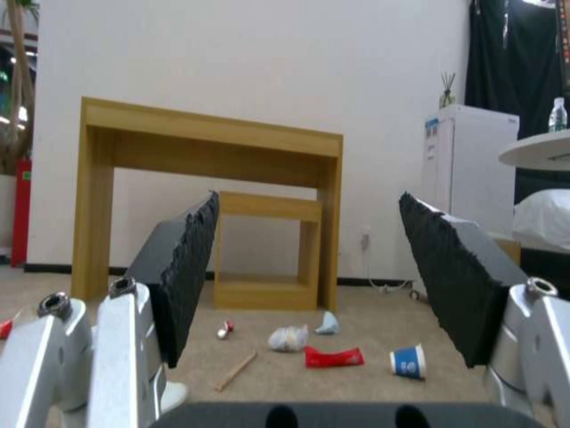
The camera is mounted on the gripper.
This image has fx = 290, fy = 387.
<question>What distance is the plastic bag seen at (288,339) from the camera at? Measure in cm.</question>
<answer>111.2 centimetres.</answer>
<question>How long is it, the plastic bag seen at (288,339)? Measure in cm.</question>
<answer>15.4 centimetres.</answer>
